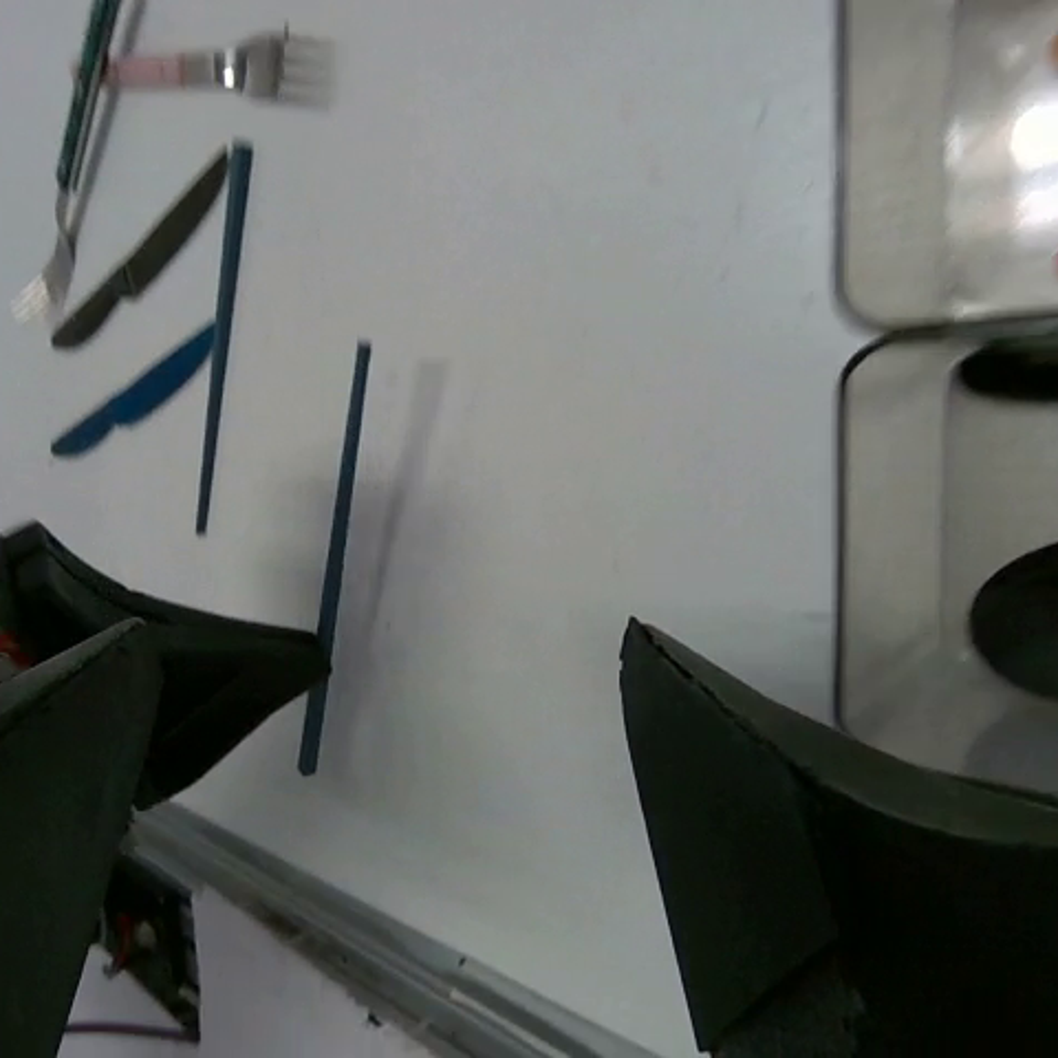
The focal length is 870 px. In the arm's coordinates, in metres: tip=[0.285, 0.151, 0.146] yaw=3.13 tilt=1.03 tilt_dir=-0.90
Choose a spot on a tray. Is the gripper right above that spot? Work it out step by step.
Tray: at (900, 254)
Going straight down, the gripper lands at: (741, 554)
Error right in the picture ≈ 0.035 m
Error up in the picture ≈ 0.075 m
Picture right, in the arm's axes = (cos(yaw), sin(yaw)) = (cos(3.13), sin(3.13)) = (-1.000, 0.012)
Picture up, in the arm's axes = (-sin(yaw), cos(yaw)) = (-0.012, -1.000)
Move = error right × picture right + error up × picture up = 0.035 × (-1.000, 0.012) + 0.075 × (-0.012, -1.000) = (-0.036, -0.075) m
New position = tip + move = (0.285, 0.151) + (-0.036, -0.075) = (0.249, 0.076) m
Length of the move = √((-0.036)² + (-0.075)²) = 0.083 m
Lined up (within 0.02 m)? 0.083 ≥ 0.02, so no
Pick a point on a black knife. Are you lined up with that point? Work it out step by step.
Black knife: at (142, 252)
Going straight down, the gripper lands at: (741, 554)
Error right in the picture ≈ -0.322 m
Error up in the picture ≈ 0.116 m
Picture right, in the arm's axes = (cos(yaw), sin(yaw)) = (cos(3.13), sin(3.13)) = (-1.000, 0.012)
Picture up, in the arm's axes = (-sin(yaw), cos(yaw)) = (-0.012, -1.000)
Move = error right × picture right + error up × picture up = -0.322 × (-1.000, 0.012) + 0.116 × (-0.012, -1.000) = (0.321, -0.120) m
New position = tip + move = (0.285, 0.151) + (0.321, -0.120) = (0.606, 0.031) m
Length of the move = √(0.321² + (-0.120)²) = 0.343 m
Lined up (within 0.02 m)? 0.343 ≥ 0.02, so no
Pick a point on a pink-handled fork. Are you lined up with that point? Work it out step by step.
Pink-handled fork: at (217, 67)
Going straight down, the gripper lands at: (741, 554)
Error right in the picture ≈ -0.242 m
Error up in the picture ≈ 0.184 m
Picture right, in the arm's axes = (cos(yaw), sin(yaw)) = (cos(3.13), sin(3.13)) = (-1.000, 0.012)
Picture up, in the arm's axes = (-sin(yaw), cos(yaw)) = (-0.012, -1.000)
Move = error right × picture right + error up × picture up = -0.242 × (-1.000, 0.012) + 0.184 × (-0.012, -1.000) = (0.240, -0.187) m
New position = tip + move = (0.285, 0.151) + (0.240, -0.187) = (0.525, -0.036) m
Length of the move = √(0.240² + (-0.187)²) = 0.304 m
Lined up (within 0.02 m)? 0.304 ≥ 0.02, so no
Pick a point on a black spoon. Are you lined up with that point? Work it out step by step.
Black spoon: at (1054, 620)
Going straight down, the gripper lands at: (741, 554)
Error right in the picture ≈ 0.076 m
Error up in the picture ≈ 0.000 m
Picture right, in the arm's axes = (cos(yaw), sin(yaw)) = (cos(3.13), sin(3.13)) = (-1.000, 0.012)
Picture up, in the arm's axes = (-sin(yaw), cos(yaw)) = (-0.012, -1.000)
Move = error right × picture right + error up × picture up = 0.076 × (-1.000, 0.012) + 0.000 × (-0.012, -1.000) = (-0.076, 0.001) m
New position = tip + move = (0.285, 0.151) + (-0.076, 0.001) = (0.209, 0.152) m
Length of the move = √((-0.076)² + 0.001²) = 0.076 m
Lined up (within 0.02 m)? 0.076 ≥ 0.02, so no
